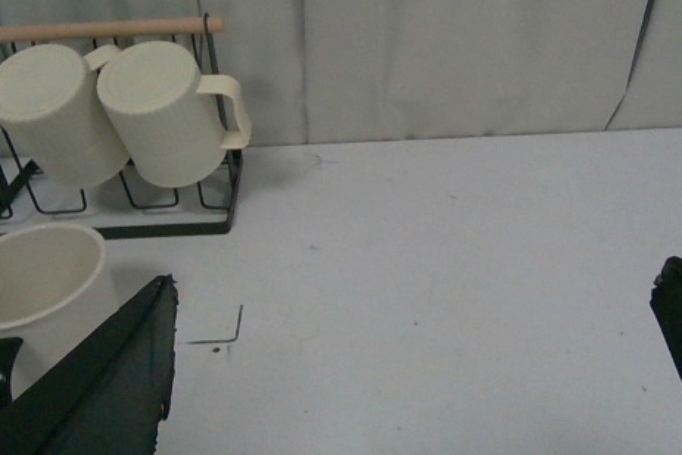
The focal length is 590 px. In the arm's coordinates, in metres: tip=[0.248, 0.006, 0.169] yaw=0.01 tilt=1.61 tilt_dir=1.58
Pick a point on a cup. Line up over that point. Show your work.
Cup: pixel (155, 94)
Spot straight below the gripper: below the image
Gap right in the image ≈ -0.148 m
Gap up in the image ≈ 0.315 m
Image right, in the arm's axes = (cos(yaw), sin(yaw)) = (cos(0.01), sin(0.01)) = (1.000, 0.010)
Image up, in the arm's axes = (-sin(yaw), cos(yaw)) = (-0.010, 1.000)
Move = gap right × image right + gap up × image up = -0.148 × (1.000, 0.010) + 0.315 × (-0.010, 1.000) = (-0.151, 0.314) m
Target = tip + move = (0.248, 0.006) + (-0.151, 0.314) = (0.097, 0.320) m
Distance to move = √((-0.151)² + 0.314²) = 0.348 m
Lined up to begin with (within 0.02 m)? 0.348 ≥ 0.02, so no
